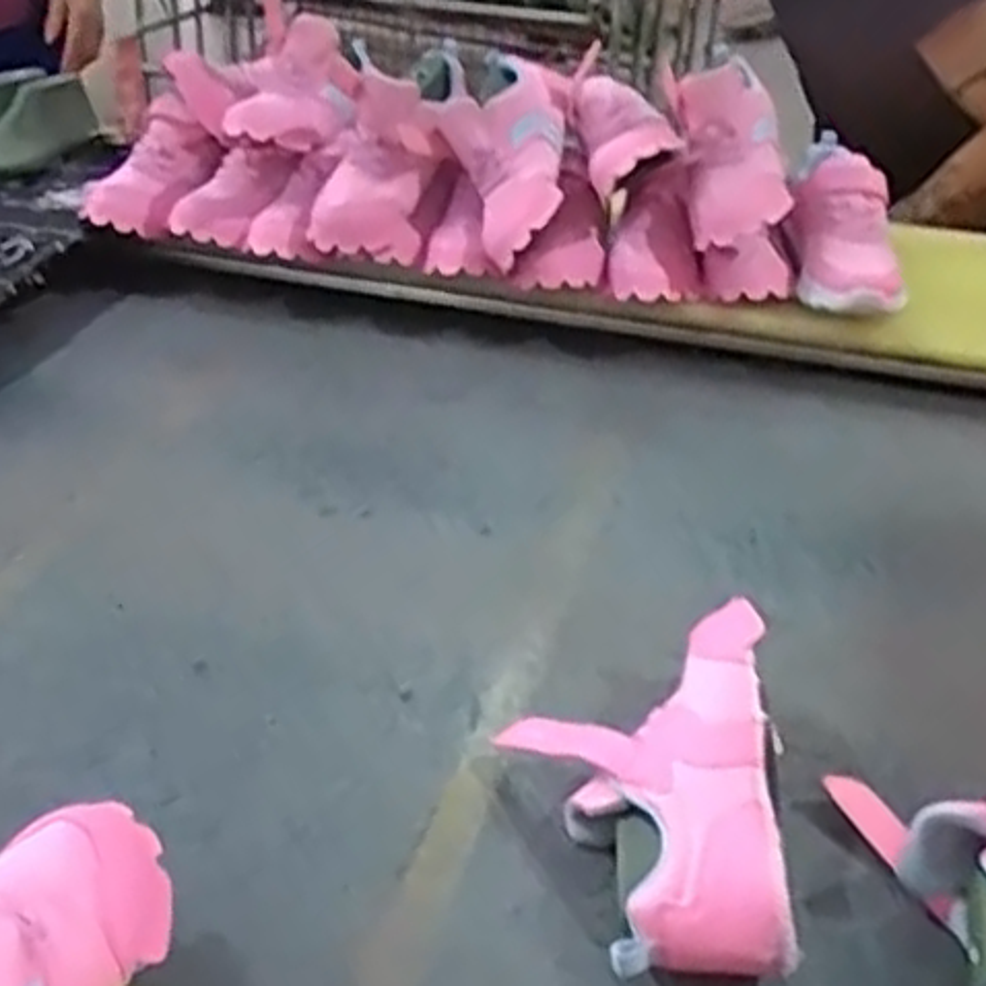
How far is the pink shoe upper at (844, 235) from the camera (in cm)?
108.9
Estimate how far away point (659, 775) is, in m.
0.60
